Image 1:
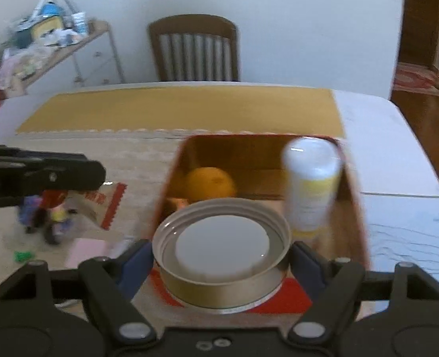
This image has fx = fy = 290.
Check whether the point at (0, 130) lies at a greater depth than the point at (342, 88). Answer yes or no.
No.

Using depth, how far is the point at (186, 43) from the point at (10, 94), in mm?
Approx. 743 mm.

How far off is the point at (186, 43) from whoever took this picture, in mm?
Approx. 1167 mm.

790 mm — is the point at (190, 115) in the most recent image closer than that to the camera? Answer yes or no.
Yes.

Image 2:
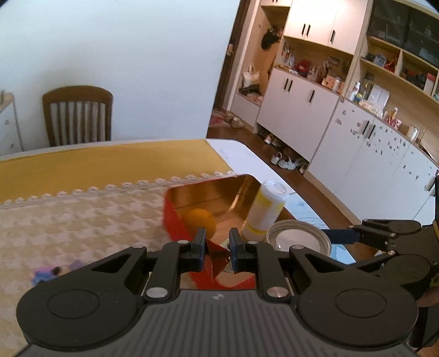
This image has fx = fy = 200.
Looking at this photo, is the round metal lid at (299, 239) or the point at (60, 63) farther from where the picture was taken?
The point at (60, 63).

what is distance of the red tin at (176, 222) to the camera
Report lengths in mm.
Approx. 281 mm.

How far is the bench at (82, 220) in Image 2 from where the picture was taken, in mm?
Approx. 292 mm.

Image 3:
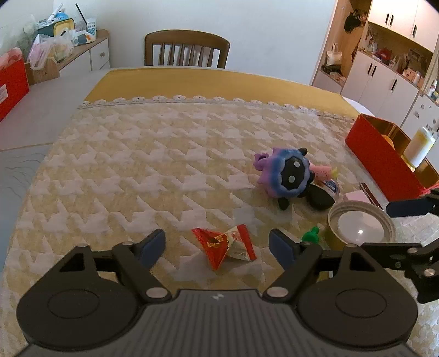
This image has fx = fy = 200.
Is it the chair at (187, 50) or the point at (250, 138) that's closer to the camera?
The point at (250, 138).

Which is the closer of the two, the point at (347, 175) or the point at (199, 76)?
The point at (347, 175).

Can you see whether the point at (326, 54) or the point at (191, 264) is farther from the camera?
The point at (326, 54).

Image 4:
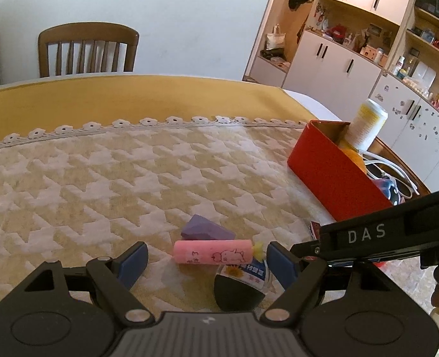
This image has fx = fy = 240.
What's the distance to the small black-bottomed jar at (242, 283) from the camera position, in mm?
Approx. 144 mm.

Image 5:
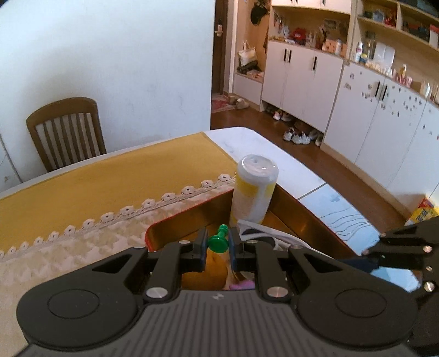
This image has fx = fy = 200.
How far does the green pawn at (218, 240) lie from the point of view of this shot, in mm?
Approx. 142 mm.

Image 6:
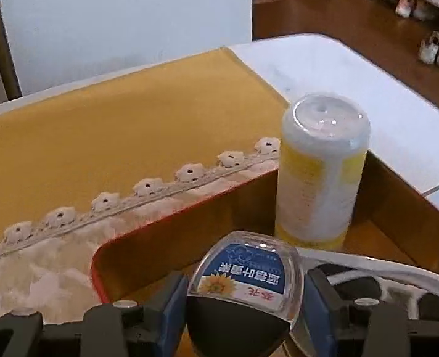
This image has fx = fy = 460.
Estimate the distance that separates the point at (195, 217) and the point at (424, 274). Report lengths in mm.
Approx. 129 mm.

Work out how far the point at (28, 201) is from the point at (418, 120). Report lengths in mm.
Approx. 353 mm.

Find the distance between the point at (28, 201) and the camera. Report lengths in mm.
Approx. 345 mm.

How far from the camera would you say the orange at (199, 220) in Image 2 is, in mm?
Approx. 288 mm.

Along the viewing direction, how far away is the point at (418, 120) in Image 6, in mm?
Approx. 406 mm.

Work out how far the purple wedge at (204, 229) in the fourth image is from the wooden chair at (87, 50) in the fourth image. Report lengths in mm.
Approx. 1008 mm.

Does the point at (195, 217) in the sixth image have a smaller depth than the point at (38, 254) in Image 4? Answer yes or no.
No.

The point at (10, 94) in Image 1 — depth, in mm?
Approx. 744 mm.

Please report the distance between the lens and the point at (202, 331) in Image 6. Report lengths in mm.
Approx. 145 mm.

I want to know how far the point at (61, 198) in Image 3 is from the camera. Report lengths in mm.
Approx. 166 mm.

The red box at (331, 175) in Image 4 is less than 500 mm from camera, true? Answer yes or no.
Yes.

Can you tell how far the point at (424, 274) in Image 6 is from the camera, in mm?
Approx. 215 mm.

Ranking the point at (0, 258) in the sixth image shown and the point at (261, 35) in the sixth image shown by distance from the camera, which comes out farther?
The point at (261, 35) in the sixth image shown.

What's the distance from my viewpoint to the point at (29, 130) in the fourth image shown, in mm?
Approx. 211 mm.

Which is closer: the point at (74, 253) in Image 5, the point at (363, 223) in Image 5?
The point at (74, 253) in Image 5.

